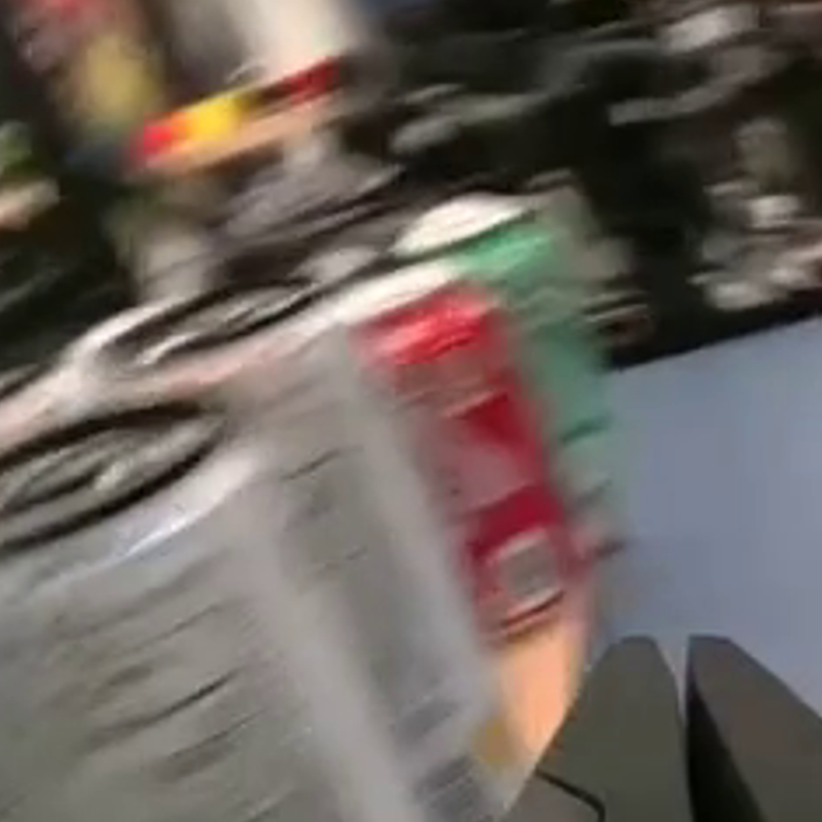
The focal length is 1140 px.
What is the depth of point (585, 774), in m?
0.074
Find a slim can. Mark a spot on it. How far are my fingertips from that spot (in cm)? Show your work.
Where the fingertips would meet: at (687, 687), depth ≈ 10.9 cm
Slim can: at (117, 617), depth ≈ 15.5 cm
Forward = object depth - fingertip depth = 15.5 - 10.9 = 4.6 cm
Right of the fingertips ≈ -7.4 cm
Down from the fingertips ≈ -0.2 cm
Total distance = sqrt(forward^2 + right^2 + down^2) = sqrt(4.6^2 + (-7.4)^2 + (-0.2)^2) = 8.7 cm
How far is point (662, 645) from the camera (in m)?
0.451
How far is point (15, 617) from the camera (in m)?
0.151
